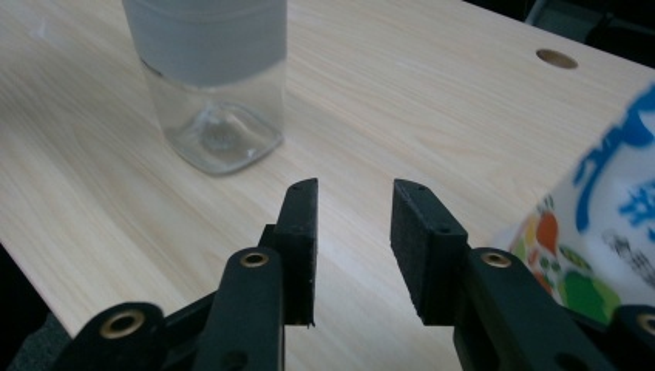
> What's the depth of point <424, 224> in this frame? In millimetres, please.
The depth is 78 millimetres.
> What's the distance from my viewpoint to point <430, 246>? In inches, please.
Looks like 3.0 inches.
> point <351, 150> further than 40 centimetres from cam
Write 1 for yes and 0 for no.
0
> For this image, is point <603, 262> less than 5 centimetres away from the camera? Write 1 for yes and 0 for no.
0
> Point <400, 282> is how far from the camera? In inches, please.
Its depth is about 7.3 inches.
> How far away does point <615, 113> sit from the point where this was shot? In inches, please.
The camera is 13.3 inches from point <615, 113>.
